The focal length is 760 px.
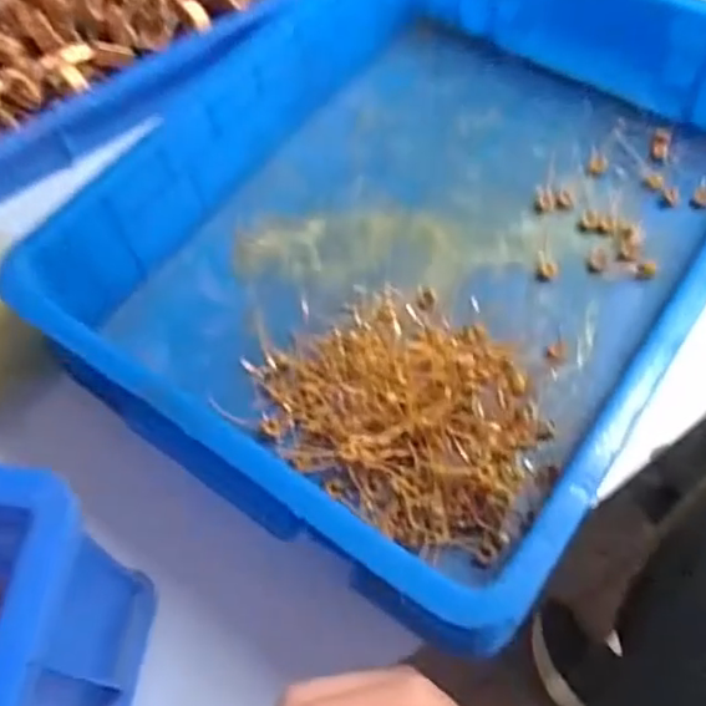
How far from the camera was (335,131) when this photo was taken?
0.561 m

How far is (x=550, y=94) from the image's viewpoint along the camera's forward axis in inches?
22.17

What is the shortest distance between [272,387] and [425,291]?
0.116m

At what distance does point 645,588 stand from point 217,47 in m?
0.568

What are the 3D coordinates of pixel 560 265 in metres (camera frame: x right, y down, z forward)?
(0.136, -0.057, 0.489)

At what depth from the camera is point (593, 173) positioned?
52.5 cm

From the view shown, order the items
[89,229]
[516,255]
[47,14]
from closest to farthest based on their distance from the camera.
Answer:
[89,229] < [516,255] < [47,14]

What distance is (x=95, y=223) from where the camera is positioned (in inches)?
17.59

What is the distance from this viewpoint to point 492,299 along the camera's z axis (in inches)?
18.90

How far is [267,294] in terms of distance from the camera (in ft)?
1.610

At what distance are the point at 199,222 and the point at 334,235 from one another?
0.092 m

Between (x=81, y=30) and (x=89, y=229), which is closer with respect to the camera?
(x=89, y=229)

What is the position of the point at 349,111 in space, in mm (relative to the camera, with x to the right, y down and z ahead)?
(-2, -182, 568)

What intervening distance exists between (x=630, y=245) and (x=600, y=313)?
54mm

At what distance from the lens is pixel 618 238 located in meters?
0.491

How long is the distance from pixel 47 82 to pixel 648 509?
0.870 m

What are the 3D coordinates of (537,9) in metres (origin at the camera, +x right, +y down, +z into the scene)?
(0.137, -0.256, 0.556)

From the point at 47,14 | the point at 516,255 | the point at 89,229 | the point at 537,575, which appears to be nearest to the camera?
the point at 537,575

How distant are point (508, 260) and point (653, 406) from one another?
129 millimetres

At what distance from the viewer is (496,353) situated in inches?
17.67

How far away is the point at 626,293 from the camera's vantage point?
47.4cm

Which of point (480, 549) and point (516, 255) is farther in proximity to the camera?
point (516, 255)

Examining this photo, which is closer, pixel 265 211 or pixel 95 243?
pixel 95 243
